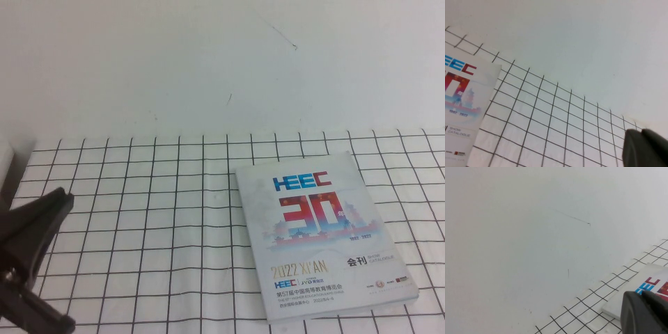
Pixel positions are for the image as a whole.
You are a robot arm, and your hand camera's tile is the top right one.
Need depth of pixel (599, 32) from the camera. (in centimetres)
Depth: 53.8cm.

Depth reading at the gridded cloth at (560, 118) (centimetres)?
Somewhere near 54.3cm.

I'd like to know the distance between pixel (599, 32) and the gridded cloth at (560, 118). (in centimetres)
It's about 24.0cm.

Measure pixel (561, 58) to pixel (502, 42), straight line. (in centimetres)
~16.7cm

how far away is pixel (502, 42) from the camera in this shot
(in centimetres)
It's roughly 58.5cm from the lens.

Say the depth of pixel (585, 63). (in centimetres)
Estimated at 59.4cm.

